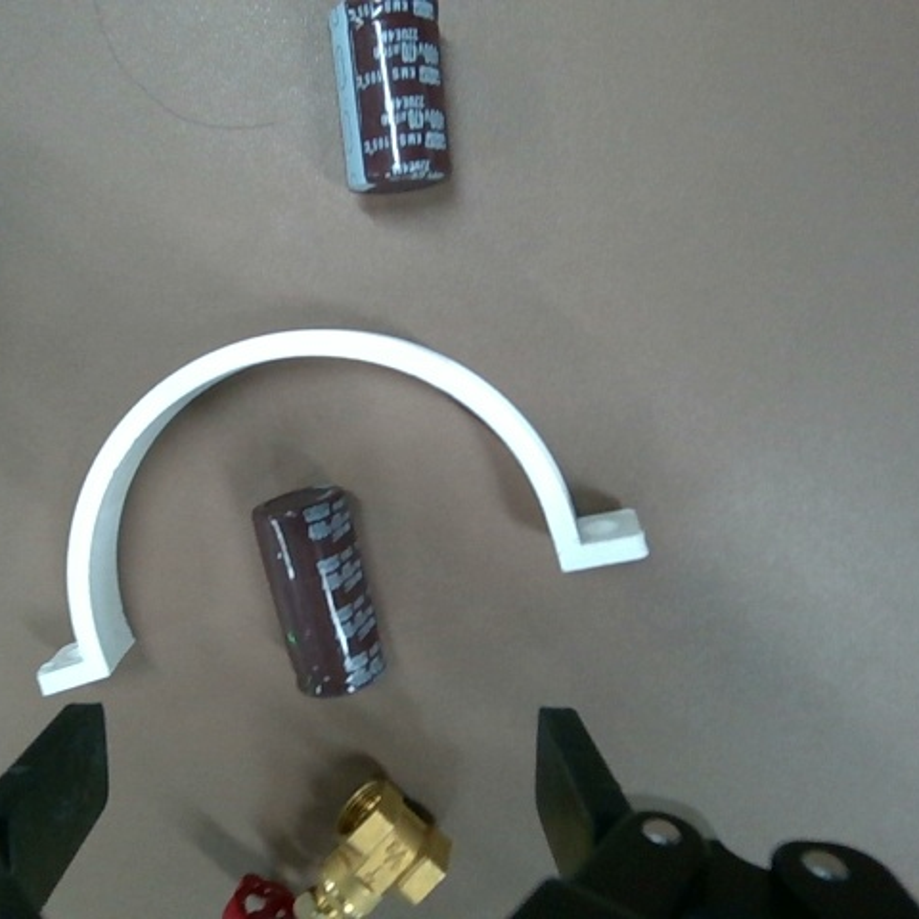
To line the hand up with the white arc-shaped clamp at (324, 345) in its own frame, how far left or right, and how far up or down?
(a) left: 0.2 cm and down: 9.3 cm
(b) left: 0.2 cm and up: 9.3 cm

(b) left: 0.2 cm and up: 9.3 cm

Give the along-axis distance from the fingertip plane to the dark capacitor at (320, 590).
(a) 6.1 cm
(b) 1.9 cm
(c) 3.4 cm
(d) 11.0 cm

(a) 6.1 cm

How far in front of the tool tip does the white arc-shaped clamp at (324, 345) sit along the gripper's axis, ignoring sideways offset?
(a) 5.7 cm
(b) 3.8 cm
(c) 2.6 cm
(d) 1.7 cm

(a) 5.7 cm

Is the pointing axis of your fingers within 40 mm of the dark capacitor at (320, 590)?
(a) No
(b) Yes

(b) Yes

